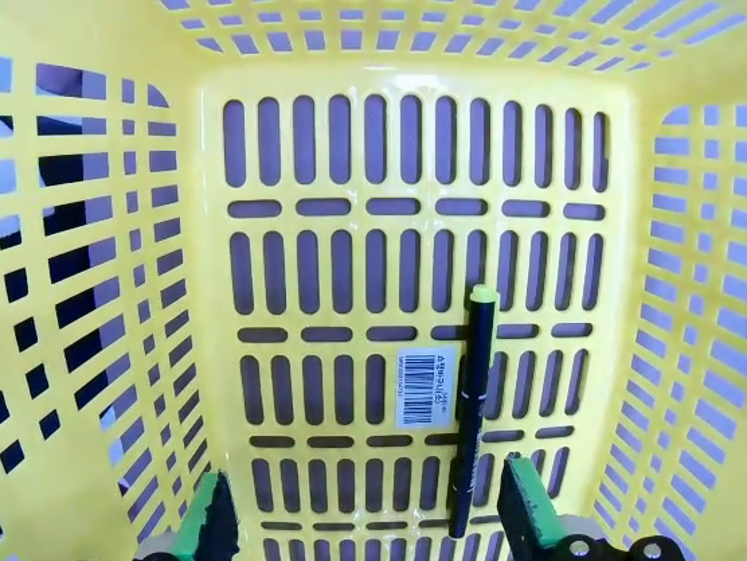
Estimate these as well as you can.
Question: Poking the yellow basket at column 147, row 316 so it moves toward the image's vertical centre line: left or right side?
Answer: left

Question: Would nudging the camera rightward bring the yellow basket at column 147, row 316 closer to the middle of the view?
Answer: no

